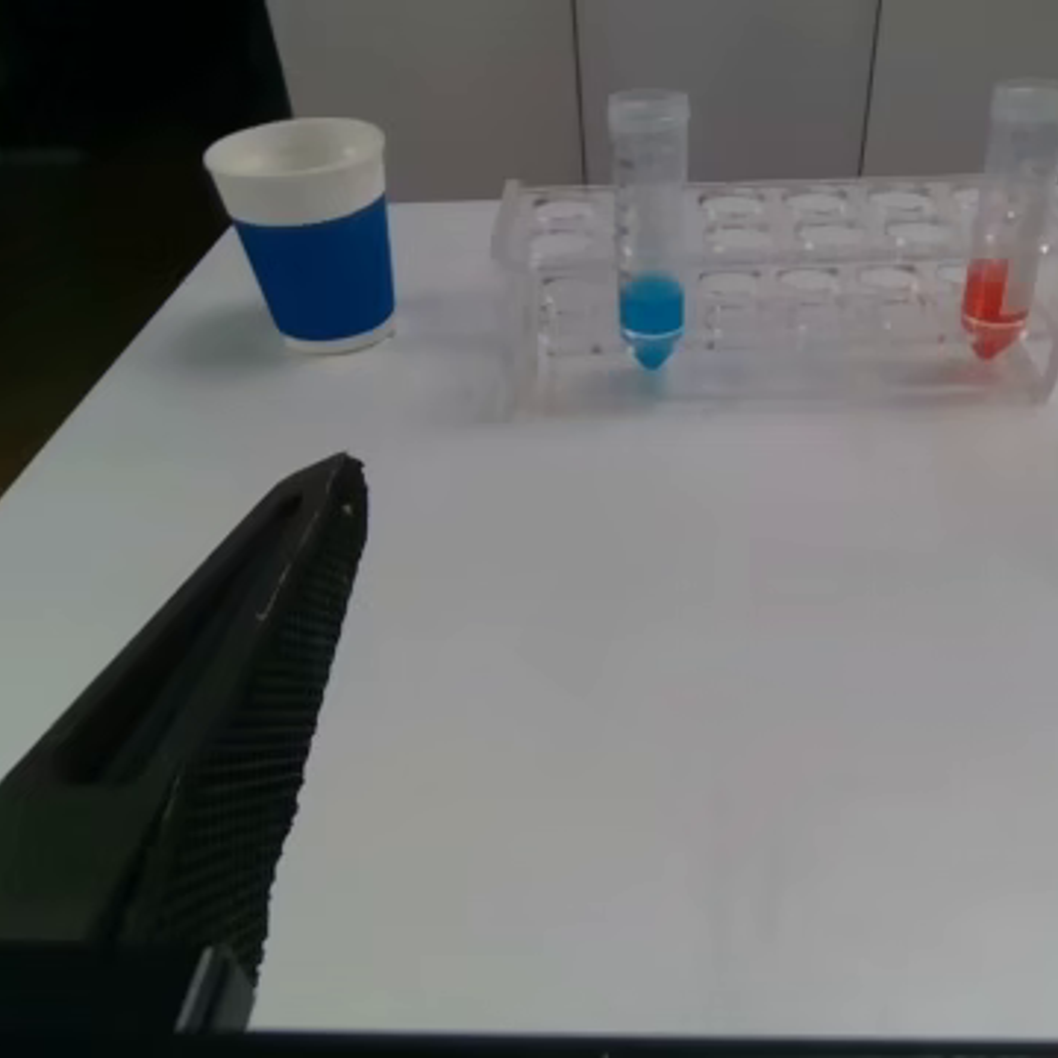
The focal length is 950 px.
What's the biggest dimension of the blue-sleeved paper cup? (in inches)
About 4.2 inches.
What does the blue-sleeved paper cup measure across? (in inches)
About 2.5 inches.
